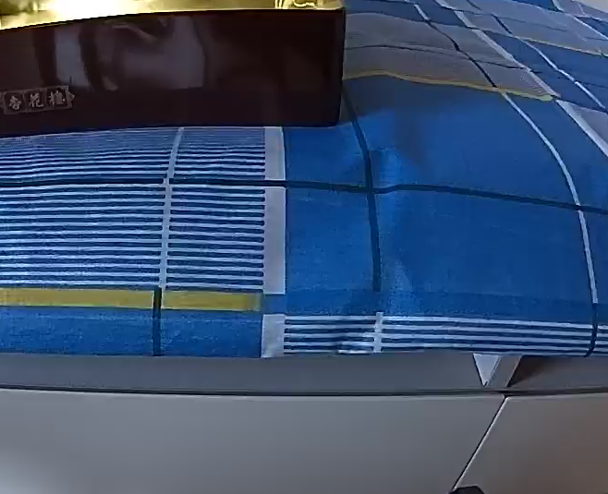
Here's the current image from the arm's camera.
Question: How far is the point at column 113, row 377 from where the picture was taken in mm?
Answer: about 312 mm

Question: I'm wondering how far the point at column 63, row 484 is from the point at column 231, row 27. Answer in mm.
Answer: about 335 mm

Question: Under 700 mm from the camera, the white cabinet at column 162, row 445? (yes/no)
Answer: yes

Question: Which sits in front relative to the camera, the cloth at column 402, row 233 or the point at column 132, row 399?
Answer: the cloth at column 402, row 233

Question: What's the depth of the point at column 271, row 339 in this frame in mm?
Answer: about 201 mm

